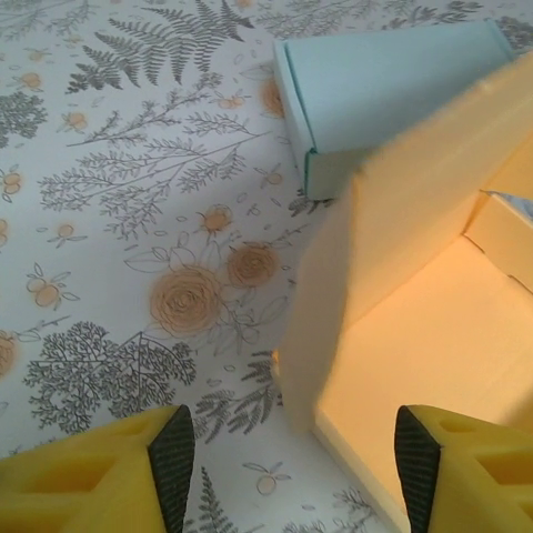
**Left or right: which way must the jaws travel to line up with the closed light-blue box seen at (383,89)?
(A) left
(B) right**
B

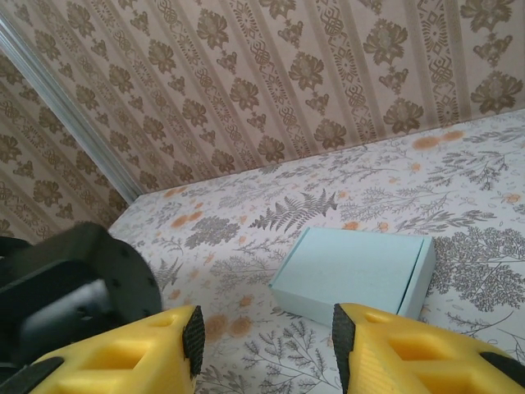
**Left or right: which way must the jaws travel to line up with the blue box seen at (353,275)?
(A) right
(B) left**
A

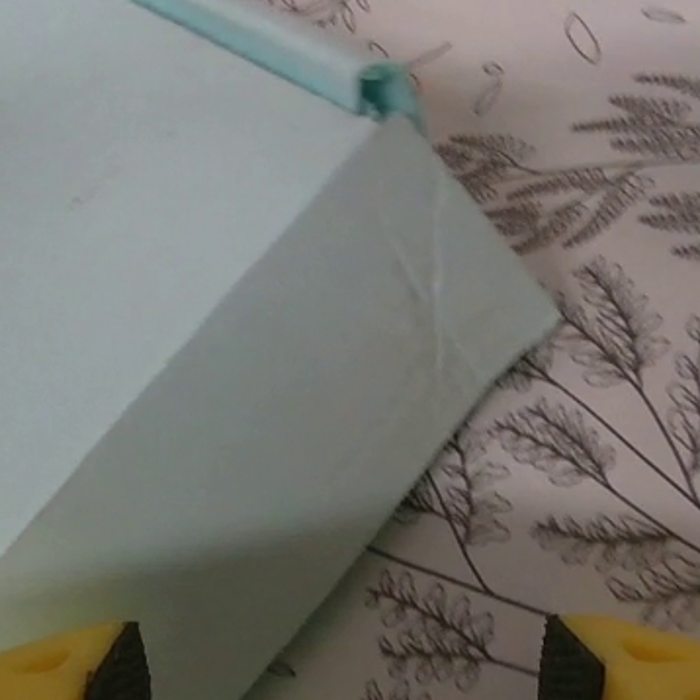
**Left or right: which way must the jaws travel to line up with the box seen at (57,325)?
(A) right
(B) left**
B

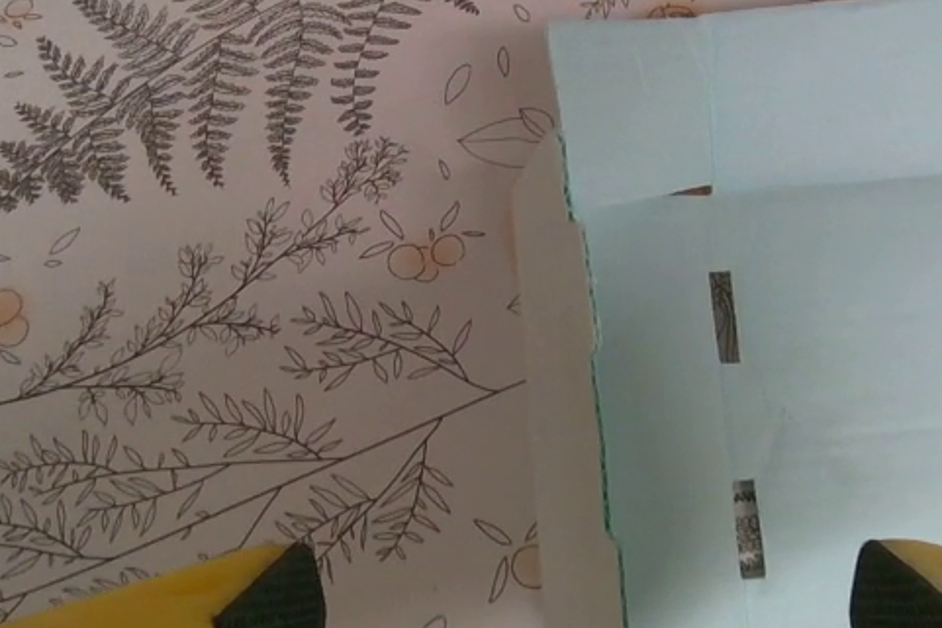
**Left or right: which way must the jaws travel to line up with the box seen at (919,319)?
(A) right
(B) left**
A

